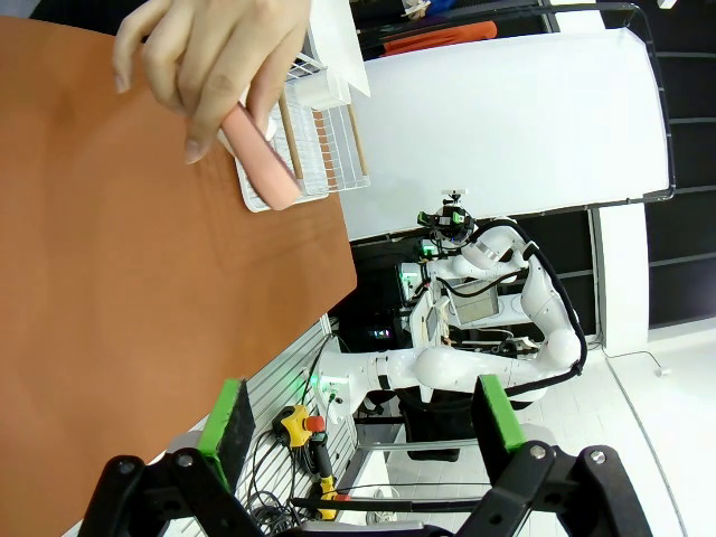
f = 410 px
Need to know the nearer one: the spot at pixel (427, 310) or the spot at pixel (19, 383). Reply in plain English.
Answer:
The spot at pixel (19, 383) is the nearer one.
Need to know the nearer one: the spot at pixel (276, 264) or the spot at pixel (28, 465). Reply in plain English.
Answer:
The spot at pixel (28, 465) is the nearer one.
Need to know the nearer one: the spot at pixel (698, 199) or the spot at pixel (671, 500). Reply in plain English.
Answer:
The spot at pixel (671, 500) is the nearer one.
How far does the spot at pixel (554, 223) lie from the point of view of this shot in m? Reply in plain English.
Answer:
Looks like 3.89 m.
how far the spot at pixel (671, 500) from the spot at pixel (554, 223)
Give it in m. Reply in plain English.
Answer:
Just about 2.93 m.
